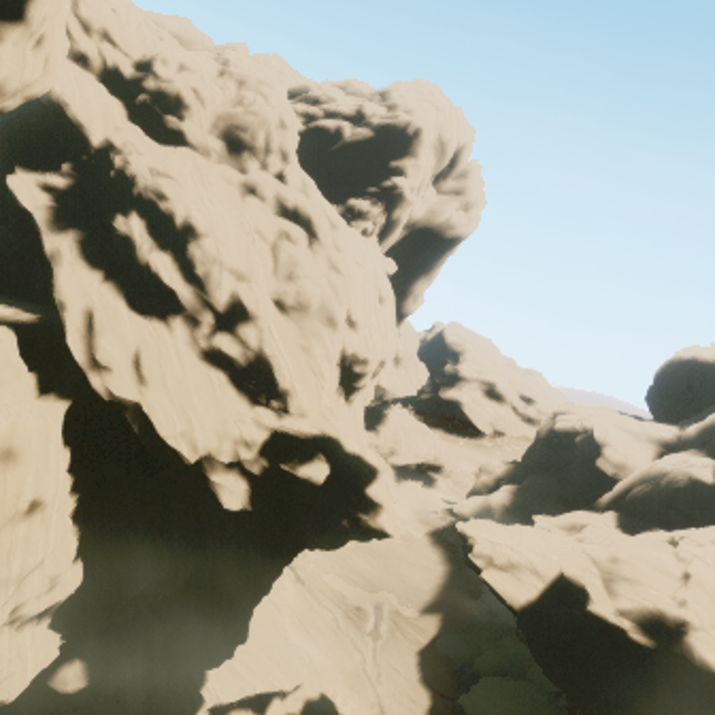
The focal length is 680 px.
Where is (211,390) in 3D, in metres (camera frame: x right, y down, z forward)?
(-8.43, 2.11, 40.27)

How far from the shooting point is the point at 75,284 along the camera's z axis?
40.4m

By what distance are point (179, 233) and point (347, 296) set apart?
11547 millimetres

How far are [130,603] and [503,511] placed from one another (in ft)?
165

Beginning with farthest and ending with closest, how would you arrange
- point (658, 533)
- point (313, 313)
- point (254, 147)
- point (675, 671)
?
point (658, 533) → point (254, 147) → point (313, 313) → point (675, 671)

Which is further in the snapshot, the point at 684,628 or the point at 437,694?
the point at 437,694

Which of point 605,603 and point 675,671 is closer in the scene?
point 675,671

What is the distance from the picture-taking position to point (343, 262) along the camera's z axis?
49435 mm

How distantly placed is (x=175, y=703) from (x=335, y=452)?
18554 mm

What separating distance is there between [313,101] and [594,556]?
160ft

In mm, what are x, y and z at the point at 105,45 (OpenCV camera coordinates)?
(-17873, -21857, 52976)

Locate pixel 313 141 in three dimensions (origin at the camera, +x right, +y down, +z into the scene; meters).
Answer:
(-3.87, -19.56, 66.47)

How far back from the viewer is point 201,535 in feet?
129

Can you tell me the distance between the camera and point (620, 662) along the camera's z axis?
38987 millimetres

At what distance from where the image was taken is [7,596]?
30.3m

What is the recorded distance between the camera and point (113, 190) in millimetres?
45992

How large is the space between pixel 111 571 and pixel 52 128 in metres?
29.2

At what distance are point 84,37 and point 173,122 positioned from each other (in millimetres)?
8331

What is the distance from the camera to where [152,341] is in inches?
1573

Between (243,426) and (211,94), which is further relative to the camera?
(211,94)

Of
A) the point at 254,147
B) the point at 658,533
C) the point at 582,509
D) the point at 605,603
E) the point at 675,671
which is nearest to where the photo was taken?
the point at 675,671

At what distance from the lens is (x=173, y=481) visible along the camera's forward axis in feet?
129

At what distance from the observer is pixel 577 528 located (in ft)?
207
